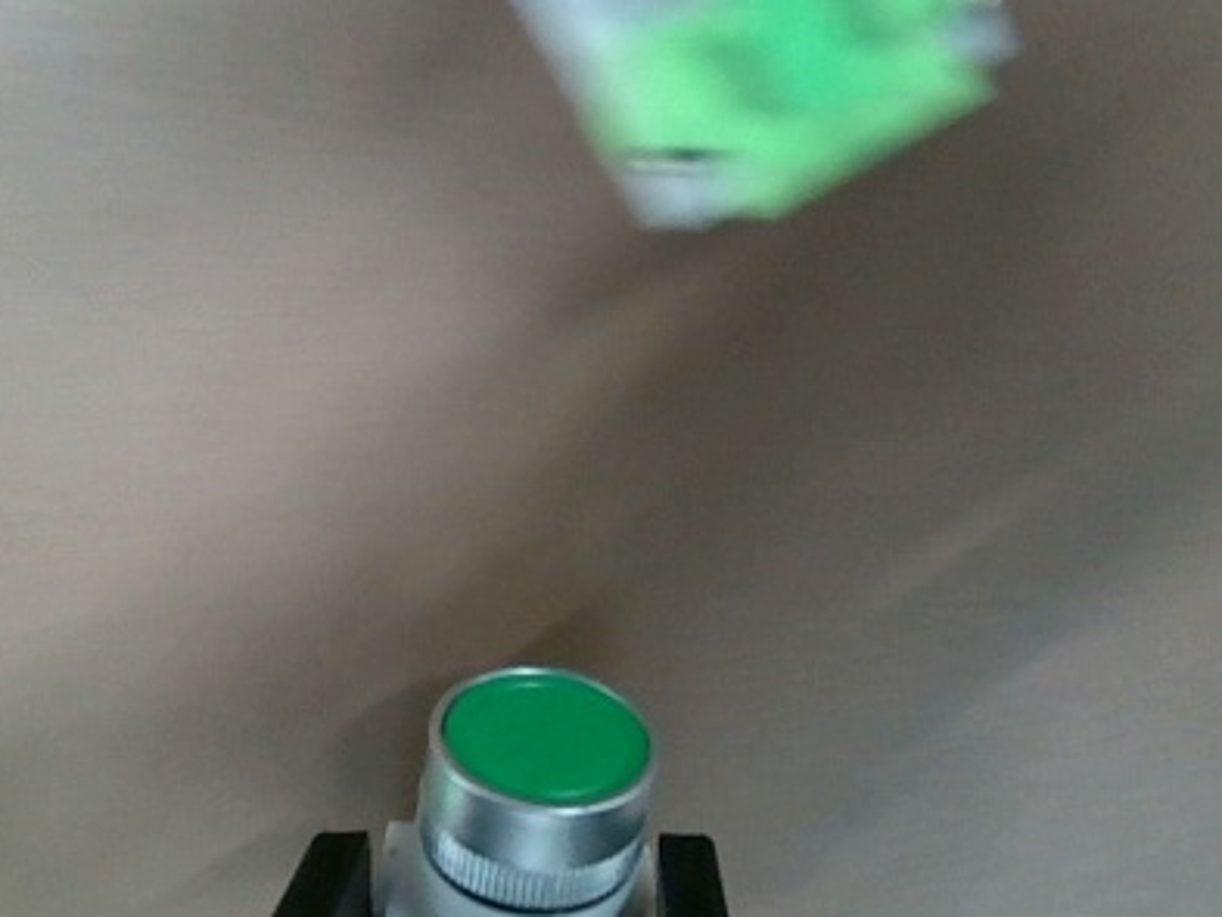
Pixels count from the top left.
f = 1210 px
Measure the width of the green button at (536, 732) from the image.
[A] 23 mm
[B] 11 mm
[A] 23 mm
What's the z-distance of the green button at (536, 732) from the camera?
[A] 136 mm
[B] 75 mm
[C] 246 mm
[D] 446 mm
[A] 136 mm
